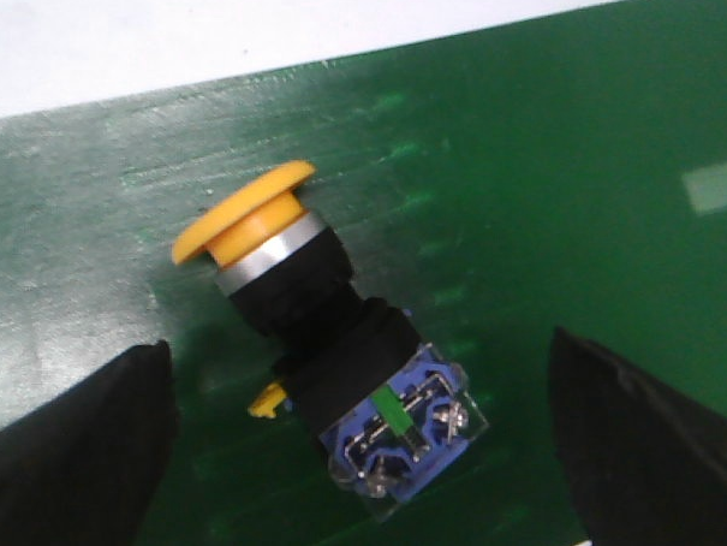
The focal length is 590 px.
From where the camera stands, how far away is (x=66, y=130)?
149 millimetres

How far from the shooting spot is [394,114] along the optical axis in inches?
6.55

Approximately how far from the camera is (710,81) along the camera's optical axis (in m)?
0.18

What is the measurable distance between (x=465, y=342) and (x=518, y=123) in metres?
0.07

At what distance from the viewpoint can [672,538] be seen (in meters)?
0.08

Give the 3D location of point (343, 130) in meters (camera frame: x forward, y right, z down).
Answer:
(0.163, -0.006, -0.040)

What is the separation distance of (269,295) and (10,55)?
157 mm

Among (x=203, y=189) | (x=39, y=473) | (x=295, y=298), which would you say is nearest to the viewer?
(x=39, y=473)

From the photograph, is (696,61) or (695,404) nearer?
(695,404)

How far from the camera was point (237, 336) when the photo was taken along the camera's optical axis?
0.15 m

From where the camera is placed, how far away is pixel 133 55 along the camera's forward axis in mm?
219

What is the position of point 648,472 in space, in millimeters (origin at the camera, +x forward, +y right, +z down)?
(83, 39, 27)

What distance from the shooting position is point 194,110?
15.6 centimetres

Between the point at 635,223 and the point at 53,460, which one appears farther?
the point at 635,223

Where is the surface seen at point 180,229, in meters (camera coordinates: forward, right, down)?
(0.153, -0.047, -0.011)

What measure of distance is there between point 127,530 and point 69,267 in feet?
0.25

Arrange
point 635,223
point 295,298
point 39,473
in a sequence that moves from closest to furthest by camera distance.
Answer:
1. point 39,473
2. point 295,298
3. point 635,223

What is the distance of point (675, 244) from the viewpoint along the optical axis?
17.8 cm

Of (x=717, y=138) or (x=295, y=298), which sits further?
(x=717, y=138)

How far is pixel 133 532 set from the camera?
9.6 cm

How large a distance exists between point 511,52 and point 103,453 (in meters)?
0.15

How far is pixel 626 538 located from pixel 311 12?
21.3 centimetres

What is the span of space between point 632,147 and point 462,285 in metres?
0.07
